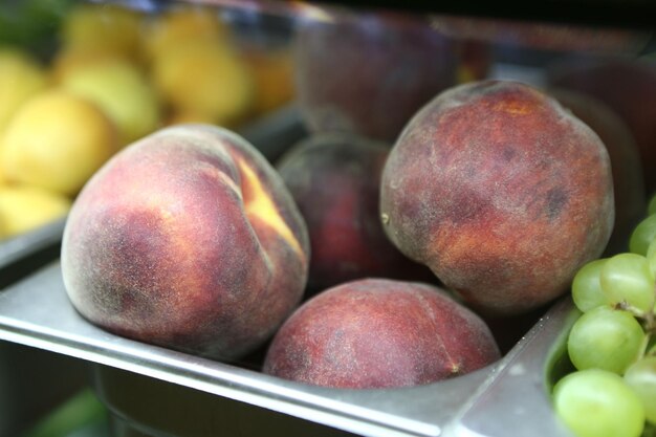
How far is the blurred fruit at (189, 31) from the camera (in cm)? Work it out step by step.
Edges: (145, 46), (226, 26)
Real size: about 4.4 cm
Size in the image = sqrt((226 - 145)^2 + (46 - 26)^2) = 83 px
Focal length: about 1120 px
Distance = focal length * real size / size in the image = 1120 * 4.4 / 83 = 59.4 cm
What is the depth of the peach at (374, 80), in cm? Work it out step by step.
Edges: (295, 76), (455, 76)
Real size: about 7.2 cm
Size in the image = 455 - 295 = 160 px
Distance = focal length * real size / size in the image = 1120 * 7.2 / 160 = 50.4 cm
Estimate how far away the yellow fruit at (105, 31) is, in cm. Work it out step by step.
Edges: (62, 27), (140, 33)
Real size: about 4.0 cm
Size in the image = sqrt((140 - 62)^2 + (33 - 27)^2) = 78 px
Distance = focal length * real size / size in the image = 1120 * 4.0 / 78 = 57.4 cm
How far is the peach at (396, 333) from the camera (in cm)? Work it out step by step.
Edges: (265, 356), (501, 356)
Real size: about 7.0 cm
Size in the image = 501 - 265 = 236 px
Distance = focal length * real size / size in the image = 1120 * 7.0 / 236 = 33.2 cm
